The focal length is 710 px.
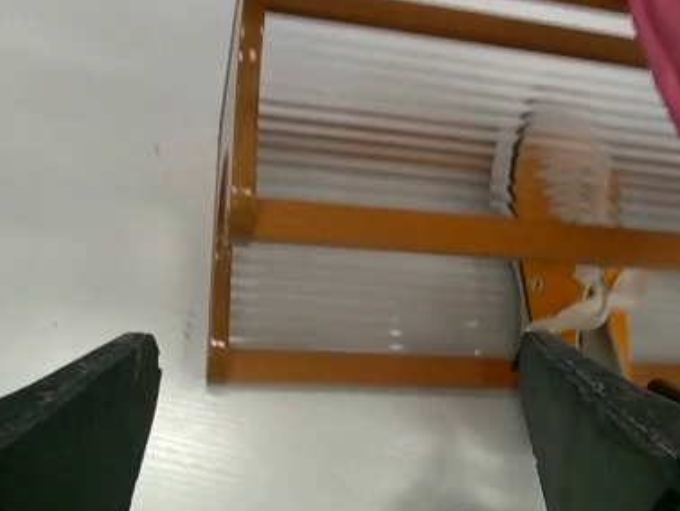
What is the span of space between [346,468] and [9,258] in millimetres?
249

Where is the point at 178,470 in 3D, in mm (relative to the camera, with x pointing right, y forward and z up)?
(-96, 422, -129)

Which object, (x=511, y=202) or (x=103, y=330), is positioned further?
(x=511, y=202)

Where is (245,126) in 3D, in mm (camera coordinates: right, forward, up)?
(-42, 318, 57)

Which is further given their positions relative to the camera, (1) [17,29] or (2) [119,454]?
(1) [17,29]

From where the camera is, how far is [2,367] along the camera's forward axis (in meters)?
0.42

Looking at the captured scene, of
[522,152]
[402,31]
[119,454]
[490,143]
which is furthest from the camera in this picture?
[490,143]

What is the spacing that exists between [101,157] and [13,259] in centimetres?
8.9

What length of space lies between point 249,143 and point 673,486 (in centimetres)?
26.4

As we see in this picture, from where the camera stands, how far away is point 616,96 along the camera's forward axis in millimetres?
593

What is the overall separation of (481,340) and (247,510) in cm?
19.4

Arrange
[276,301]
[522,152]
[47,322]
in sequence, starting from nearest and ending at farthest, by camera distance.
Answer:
[47,322] < [276,301] < [522,152]

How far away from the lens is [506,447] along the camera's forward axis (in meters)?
0.47

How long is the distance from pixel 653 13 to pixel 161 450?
0.35 metres

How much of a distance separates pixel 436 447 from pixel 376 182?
191 millimetres

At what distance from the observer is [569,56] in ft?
1.32

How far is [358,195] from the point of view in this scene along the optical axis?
509 millimetres

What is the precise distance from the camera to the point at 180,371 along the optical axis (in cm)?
44.3

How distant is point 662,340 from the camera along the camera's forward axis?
0.52 m

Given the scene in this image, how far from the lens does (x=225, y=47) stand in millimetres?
531

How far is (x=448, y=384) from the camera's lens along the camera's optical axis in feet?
1.50

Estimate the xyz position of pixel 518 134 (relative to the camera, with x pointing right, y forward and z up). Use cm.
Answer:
(13.8, 53.8, 9.3)
